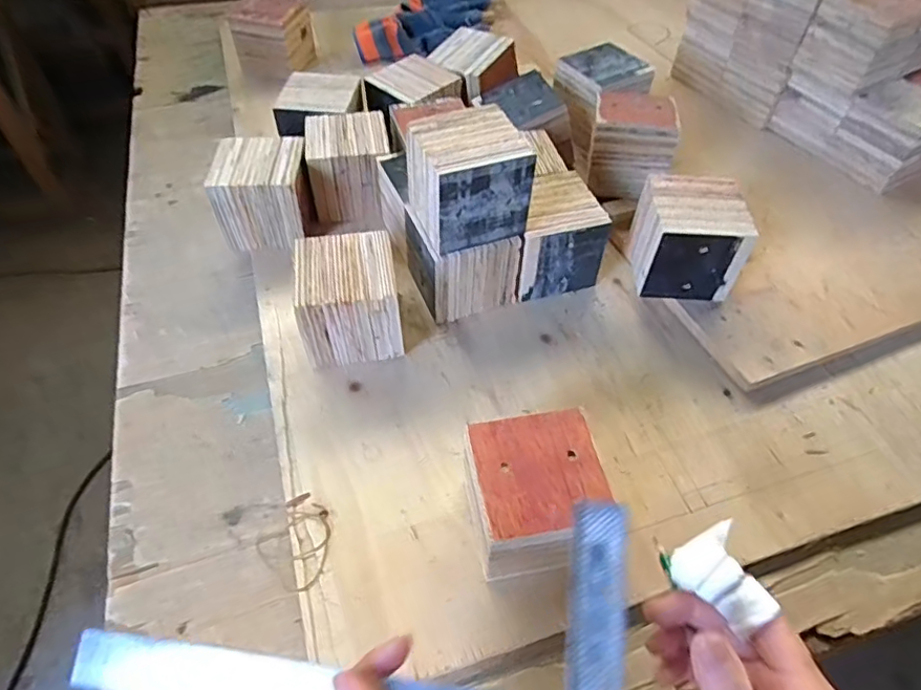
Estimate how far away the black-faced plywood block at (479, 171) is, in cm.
54.7
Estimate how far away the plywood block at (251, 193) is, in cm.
67.7
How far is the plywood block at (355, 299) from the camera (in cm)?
57.1
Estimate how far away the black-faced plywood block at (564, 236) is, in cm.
63.5
